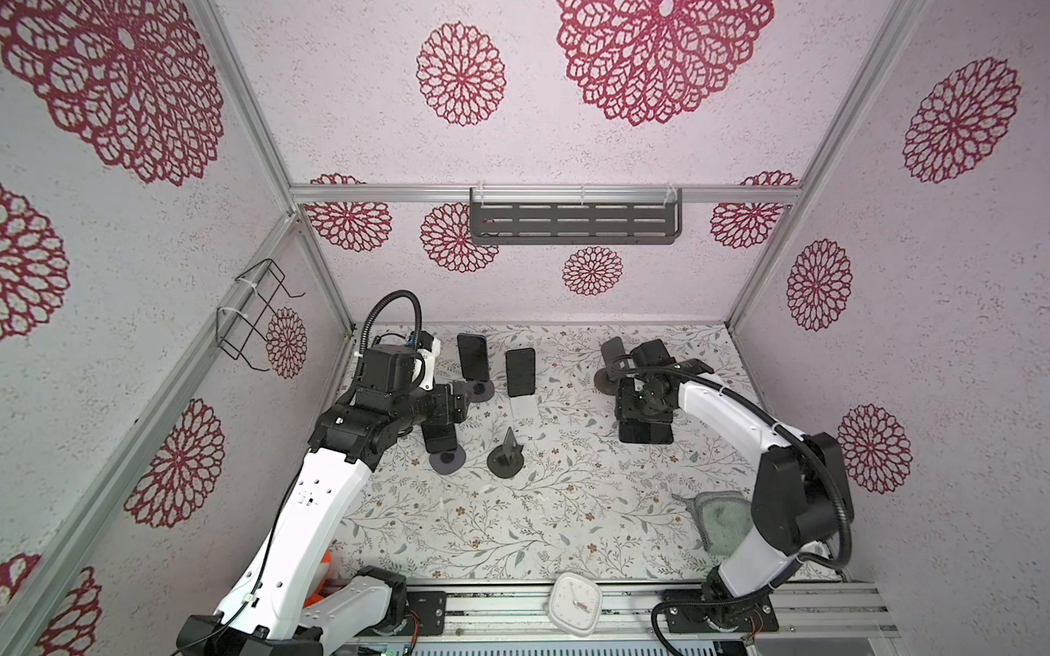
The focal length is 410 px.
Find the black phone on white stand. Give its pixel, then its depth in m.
(521, 359), 0.952 m
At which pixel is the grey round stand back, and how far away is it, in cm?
(475, 390), 106.5 cm
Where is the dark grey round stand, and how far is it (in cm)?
(506, 459), 88.0 cm
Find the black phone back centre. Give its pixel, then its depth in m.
(474, 360), 0.996 m
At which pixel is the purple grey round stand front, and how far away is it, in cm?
(450, 461), 95.6 cm
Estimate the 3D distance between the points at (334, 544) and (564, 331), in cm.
79.5
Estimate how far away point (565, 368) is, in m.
1.138
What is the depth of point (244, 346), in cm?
75.1
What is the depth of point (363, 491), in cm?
90.7
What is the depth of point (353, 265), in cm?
111.9
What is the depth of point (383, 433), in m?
0.497
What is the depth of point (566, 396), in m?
1.077
